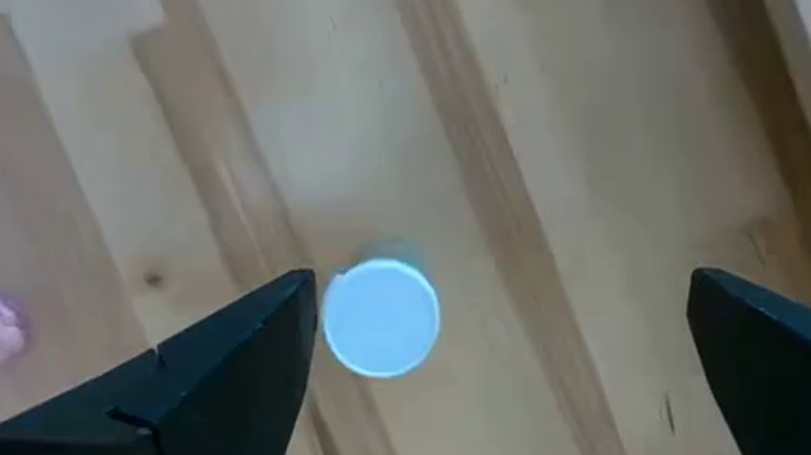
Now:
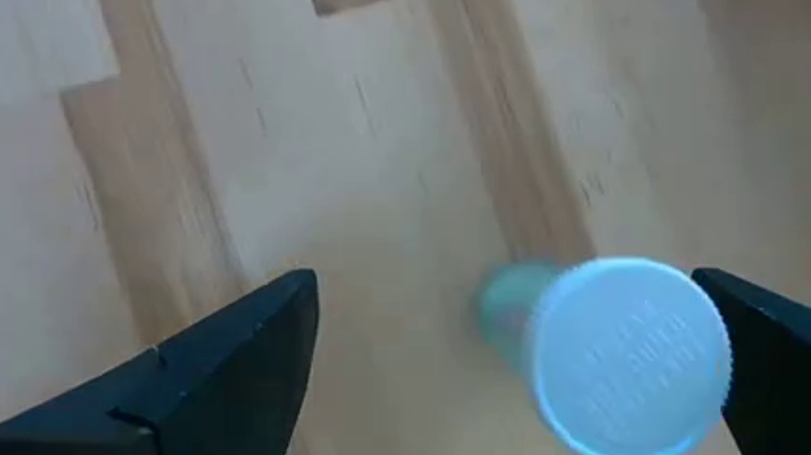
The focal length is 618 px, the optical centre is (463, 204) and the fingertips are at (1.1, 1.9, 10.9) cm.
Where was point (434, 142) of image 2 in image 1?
[399, 86]
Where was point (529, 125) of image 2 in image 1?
[464, 68]
